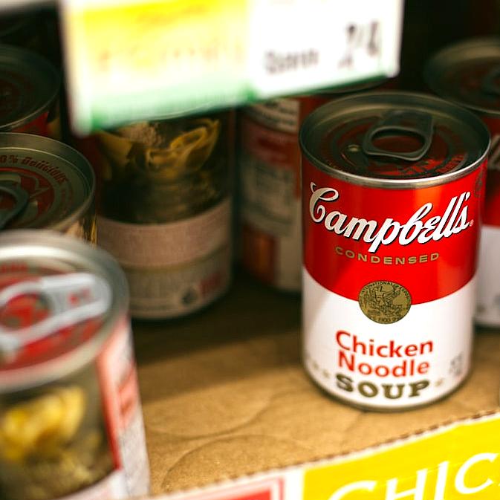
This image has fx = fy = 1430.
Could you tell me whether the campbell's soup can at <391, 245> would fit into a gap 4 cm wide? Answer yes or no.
no

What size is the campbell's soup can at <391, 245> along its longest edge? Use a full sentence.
In the real world, the longest dimension of the campbell's soup can at <391, 245> is about 11.3 cm.

